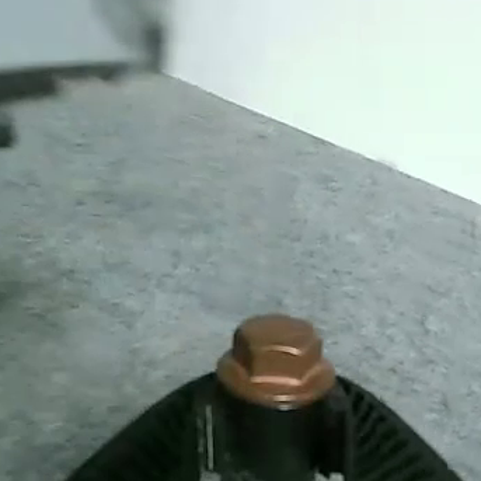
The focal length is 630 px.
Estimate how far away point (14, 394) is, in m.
0.250
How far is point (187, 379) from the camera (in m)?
0.273
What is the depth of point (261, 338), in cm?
11.4
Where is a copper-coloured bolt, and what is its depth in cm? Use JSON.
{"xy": [278, 358], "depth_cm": 11.1}
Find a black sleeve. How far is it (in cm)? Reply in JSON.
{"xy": [261, 471], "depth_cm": 11.4}
